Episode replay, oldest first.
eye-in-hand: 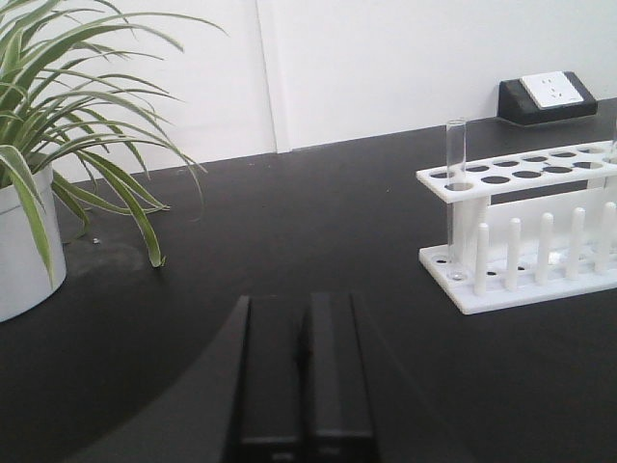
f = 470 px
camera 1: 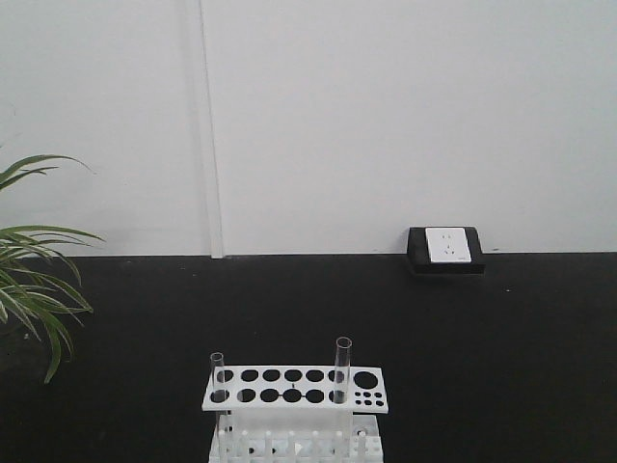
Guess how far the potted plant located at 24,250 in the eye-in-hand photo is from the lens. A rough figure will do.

About 46cm.

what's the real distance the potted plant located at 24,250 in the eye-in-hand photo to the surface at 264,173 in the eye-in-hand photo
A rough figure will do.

About 40cm.

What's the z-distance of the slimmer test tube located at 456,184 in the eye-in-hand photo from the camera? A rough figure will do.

About 41cm.

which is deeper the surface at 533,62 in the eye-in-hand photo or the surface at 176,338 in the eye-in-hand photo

The surface at 533,62 in the eye-in-hand photo.

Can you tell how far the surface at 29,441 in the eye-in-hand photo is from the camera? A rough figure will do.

About 32cm.

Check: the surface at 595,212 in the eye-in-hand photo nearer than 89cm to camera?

Yes.

